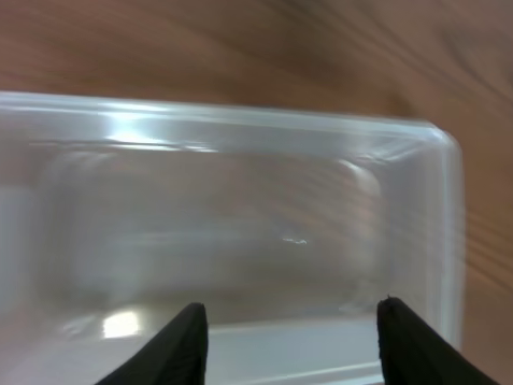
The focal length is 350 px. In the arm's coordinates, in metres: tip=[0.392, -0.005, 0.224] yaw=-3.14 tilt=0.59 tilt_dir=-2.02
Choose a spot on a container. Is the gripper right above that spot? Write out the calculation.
Container: at (147, 207)
Where the gripper would land: (232, 245)
Offset right in the picture ≈ -0.073 m
Offset up in the picture ≈ 0.034 m
Picture right, in the arm's axes = (cos(yaw), sin(yaw)) = (cos(-3.14), sin(-3.14)) = (-1.000, -0.002)
Picture up, in the arm's axes = (-sin(yaw), cos(yaw)) = (0.002, -1.000)
Move = offset right * picture right + offset up * picture up = -0.073 * (-1.000, -0.002) + 0.034 * (0.002, -1.000) = (0.073, -0.034) m
New position = tip + move = (0.392, -0.005) + (0.073, -0.034) = (0.465, -0.039) m
Length of the move = sqrt(0.073^2 + (-0.034)^2) = 0.081 m
Lined up (within 0.02 m)? 0.081 >= 0.02, so no
